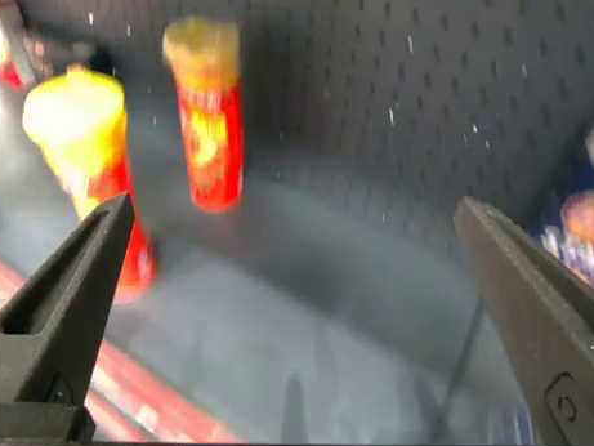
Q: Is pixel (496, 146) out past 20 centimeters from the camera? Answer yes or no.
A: yes
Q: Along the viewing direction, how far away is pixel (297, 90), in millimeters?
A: 481 millimeters
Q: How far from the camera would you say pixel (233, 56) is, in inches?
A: 16.1 inches
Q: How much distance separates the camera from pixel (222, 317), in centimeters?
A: 43.0 centimeters
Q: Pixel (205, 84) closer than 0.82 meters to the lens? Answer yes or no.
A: yes
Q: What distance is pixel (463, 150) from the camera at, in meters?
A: 0.436 meters
